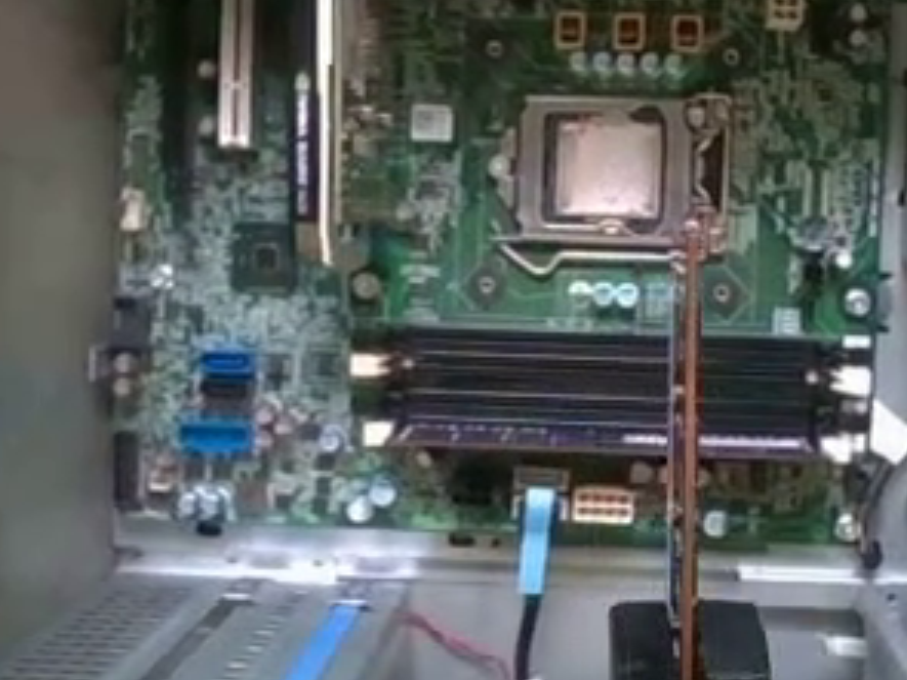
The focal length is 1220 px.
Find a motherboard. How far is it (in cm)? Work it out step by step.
Location: (453, 53)
Endpoints: (124, 124), (882, 161)
Size in pixels = √((882 − 124)² + (161 − 124)²) = 759 px
Actual size ≈ 24.4 cm
Distance = focal length × actual size / size in pixels = 1220 × 24.4 / 759 = 39.2 cm
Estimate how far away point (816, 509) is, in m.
0.39
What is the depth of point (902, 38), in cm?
39.3
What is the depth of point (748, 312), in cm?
39.0
